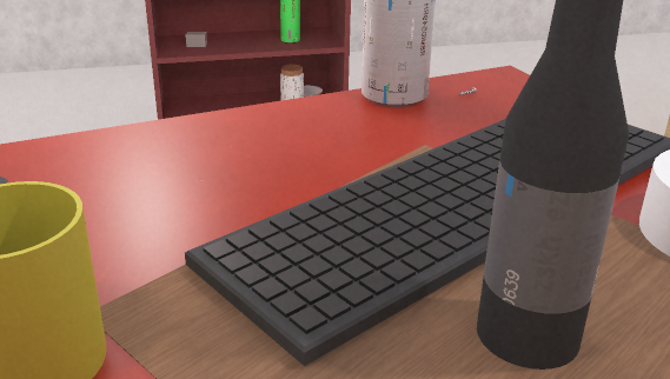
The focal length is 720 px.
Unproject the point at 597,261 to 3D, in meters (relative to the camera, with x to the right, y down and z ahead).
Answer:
(0.140, 0.039, 0.395)

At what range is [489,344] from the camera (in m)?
0.429

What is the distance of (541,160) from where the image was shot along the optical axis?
36.0 cm

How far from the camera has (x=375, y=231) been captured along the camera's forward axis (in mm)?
511

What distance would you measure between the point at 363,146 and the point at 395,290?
0.788 ft

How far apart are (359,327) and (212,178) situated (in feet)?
0.769

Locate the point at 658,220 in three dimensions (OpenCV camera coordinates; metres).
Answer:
(0.229, 0.022, 0.525)

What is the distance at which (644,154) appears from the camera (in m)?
0.633

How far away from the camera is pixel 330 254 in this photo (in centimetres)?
48.4

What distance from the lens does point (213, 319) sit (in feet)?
1.469

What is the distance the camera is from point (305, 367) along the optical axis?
1.355ft

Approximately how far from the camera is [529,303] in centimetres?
39.8

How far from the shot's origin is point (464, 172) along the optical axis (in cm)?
59.2

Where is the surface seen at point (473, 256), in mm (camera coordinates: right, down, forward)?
(94, 45, 494)

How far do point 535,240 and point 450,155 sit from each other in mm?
244

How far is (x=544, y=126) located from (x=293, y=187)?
28.2 centimetres
